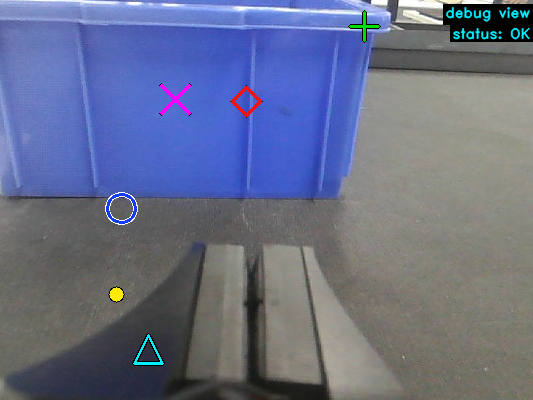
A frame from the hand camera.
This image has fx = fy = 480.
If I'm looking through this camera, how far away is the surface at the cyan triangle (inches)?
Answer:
2.8 inches.
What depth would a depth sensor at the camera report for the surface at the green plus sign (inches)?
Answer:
14.8 inches.
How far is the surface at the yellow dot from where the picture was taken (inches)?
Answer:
12.6 inches.
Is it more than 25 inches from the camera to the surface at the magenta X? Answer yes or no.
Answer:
No.
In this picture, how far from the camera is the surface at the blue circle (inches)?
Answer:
16.5 inches.
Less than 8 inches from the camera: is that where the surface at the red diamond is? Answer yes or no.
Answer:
No.
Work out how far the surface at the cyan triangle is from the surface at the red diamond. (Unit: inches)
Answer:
13.6 inches.
